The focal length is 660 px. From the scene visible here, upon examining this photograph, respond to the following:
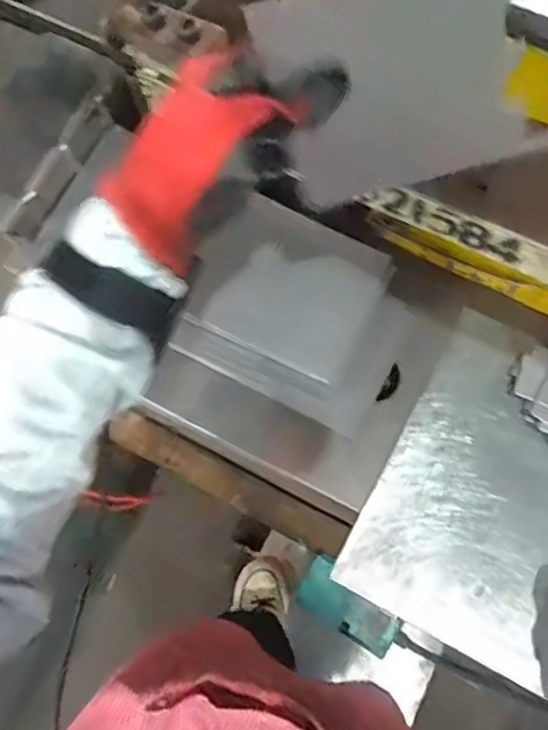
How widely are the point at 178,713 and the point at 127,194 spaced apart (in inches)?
13.77

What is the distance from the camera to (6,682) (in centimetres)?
124.6

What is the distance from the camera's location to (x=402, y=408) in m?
0.560

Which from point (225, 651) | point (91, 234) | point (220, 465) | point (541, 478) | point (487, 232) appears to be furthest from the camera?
point (220, 465)

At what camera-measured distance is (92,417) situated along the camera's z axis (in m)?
0.339

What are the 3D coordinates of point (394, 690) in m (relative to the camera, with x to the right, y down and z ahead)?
(0.227, 0.603, 1.233)

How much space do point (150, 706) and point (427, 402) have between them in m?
0.308

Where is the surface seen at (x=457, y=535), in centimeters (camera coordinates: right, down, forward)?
(15.0, 13.8, 52.8)

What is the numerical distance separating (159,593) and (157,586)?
0.58 inches

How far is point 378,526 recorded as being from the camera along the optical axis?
0.532m

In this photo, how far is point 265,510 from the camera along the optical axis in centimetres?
131.3

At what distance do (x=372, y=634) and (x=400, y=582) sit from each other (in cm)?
74.3

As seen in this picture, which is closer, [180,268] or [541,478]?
[180,268]

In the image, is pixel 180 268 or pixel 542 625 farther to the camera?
pixel 542 625

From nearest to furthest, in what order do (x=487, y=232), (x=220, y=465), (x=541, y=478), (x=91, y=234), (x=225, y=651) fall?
(x=91, y=234), (x=487, y=232), (x=541, y=478), (x=225, y=651), (x=220, y=465)

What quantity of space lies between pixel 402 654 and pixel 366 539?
0.848 meters

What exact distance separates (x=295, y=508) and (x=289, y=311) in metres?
0.792

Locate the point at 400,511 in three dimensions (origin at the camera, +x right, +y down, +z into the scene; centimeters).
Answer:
(10.5, 11.9, 53.4)

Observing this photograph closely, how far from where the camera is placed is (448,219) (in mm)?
477

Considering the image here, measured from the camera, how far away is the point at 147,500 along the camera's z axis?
1.332 meters

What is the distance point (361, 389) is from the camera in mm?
563

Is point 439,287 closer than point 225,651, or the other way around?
point 439,287

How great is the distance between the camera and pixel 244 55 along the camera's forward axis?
1.008 ft
